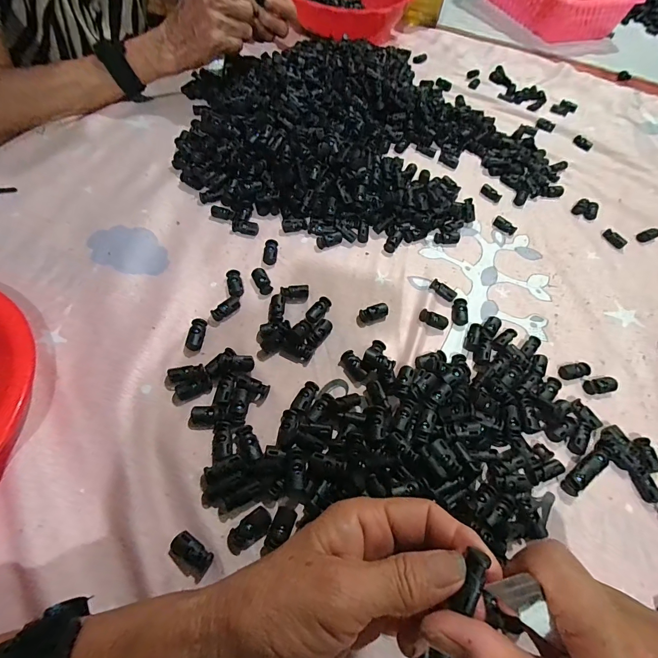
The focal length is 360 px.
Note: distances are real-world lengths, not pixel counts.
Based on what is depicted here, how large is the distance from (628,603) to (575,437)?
0.539 ft

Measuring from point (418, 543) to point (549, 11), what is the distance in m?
0.941

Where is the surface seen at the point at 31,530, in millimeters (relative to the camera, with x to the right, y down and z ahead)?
(-184, 125, 224)

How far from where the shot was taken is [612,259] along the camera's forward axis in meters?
0.420

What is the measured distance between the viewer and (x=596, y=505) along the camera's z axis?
277 mm

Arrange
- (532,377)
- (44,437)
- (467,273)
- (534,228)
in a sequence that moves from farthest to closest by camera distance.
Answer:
(534,228), (467,273), (532,377), (44,437)

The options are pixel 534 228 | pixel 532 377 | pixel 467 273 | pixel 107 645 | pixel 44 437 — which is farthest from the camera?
pixel 534 228

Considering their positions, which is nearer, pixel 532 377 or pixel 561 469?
pixel 561 469

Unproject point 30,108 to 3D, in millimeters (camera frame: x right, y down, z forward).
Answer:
(-374, -276, 453)

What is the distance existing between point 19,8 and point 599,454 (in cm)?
81.8

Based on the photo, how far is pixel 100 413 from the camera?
0.894 ft

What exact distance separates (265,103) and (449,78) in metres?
0.364

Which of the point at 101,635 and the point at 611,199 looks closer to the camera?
the point at 101,635

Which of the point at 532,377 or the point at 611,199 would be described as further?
the point at 611,199

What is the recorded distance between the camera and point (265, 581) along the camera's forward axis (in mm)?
159

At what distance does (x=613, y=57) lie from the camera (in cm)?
71.5

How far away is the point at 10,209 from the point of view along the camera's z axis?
1.209 ft

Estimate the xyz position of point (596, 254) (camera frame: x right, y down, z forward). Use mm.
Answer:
(313, -87, 422)

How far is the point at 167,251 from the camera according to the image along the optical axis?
0.361 meters

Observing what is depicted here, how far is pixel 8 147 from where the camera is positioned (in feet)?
1.356

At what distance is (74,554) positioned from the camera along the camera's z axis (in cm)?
22.9

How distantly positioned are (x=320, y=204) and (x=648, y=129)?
56.7cm

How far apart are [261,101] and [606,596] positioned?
0.509 m
